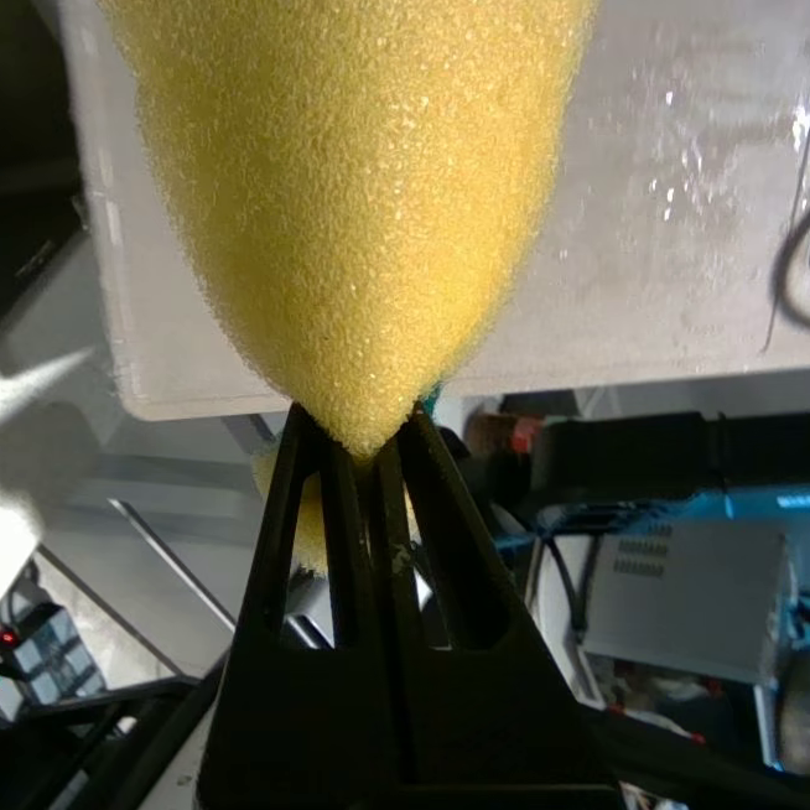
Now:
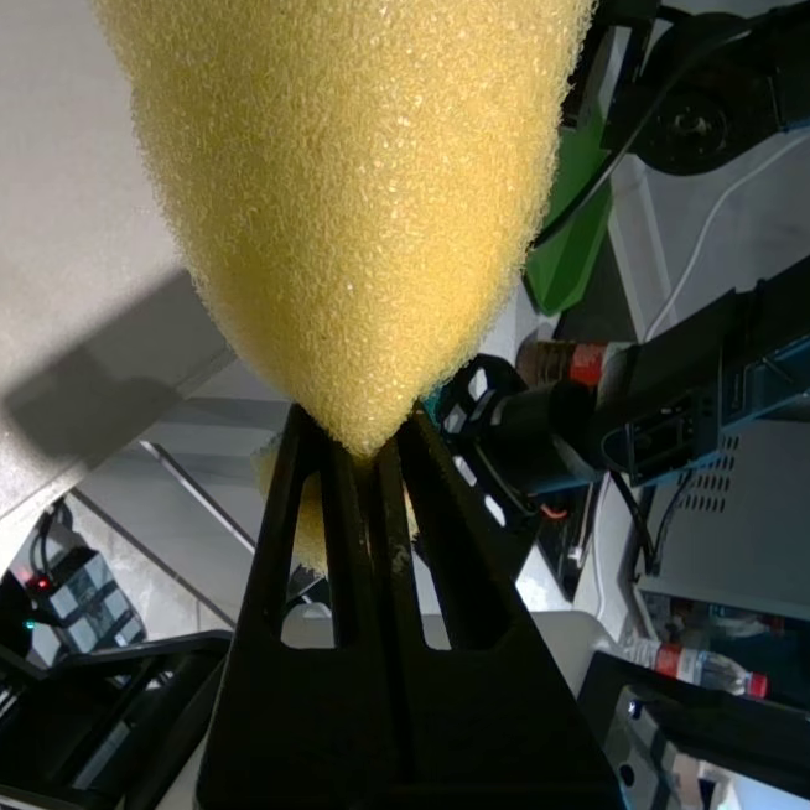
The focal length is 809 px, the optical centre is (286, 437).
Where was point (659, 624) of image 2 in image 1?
[605, 687]
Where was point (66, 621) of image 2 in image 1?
[29, 675]
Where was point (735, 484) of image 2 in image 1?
[671, 551]
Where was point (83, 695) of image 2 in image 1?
[45, 744]
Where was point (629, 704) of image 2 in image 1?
hidden
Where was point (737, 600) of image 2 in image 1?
[673, 661]
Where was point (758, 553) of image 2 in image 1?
[693, 617]
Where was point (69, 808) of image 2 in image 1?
out of view
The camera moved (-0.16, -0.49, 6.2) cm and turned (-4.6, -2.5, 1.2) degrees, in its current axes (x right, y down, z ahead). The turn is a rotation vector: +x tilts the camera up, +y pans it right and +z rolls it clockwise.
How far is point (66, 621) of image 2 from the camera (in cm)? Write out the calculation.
In image 1: (29, 675)
Lens distortion: small
Without the rotation = (29, 675) rotated by (4.6, 2.5, -1.2) degrees = (76, 608)
Shift in y = 608 - 621 = -13 px
Pixels from centre = 608 - 437 = 171 px
Depth = (focal length * move down - pixels from centre * move ahead) / shift = (809 * (-0.49) - 171 * 6.2) / (-13) = (-396.41 - 1060.2) / (-13) = -1456.61 / (-13) = 112.0 cm
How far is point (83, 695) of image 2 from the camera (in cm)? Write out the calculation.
In image 1: (45, 744)
Lens distortion: small
Without the rotation = (45, 744) rotated by (4.6, 2.5, -1.2) degrees = (94, 673)
Shift in y = 673 - 695 = -22 px
Pixels from centre = 673 - 437 = 236 px
Depth = (focal length * move down - pixels from centre * move ahead) / shift = (809 * (-0.49) - 236 * 6.2) / (-22) = (-396.41 - 1463.2) / (-22) = -1859.61 / (-22) = 84.5 cm
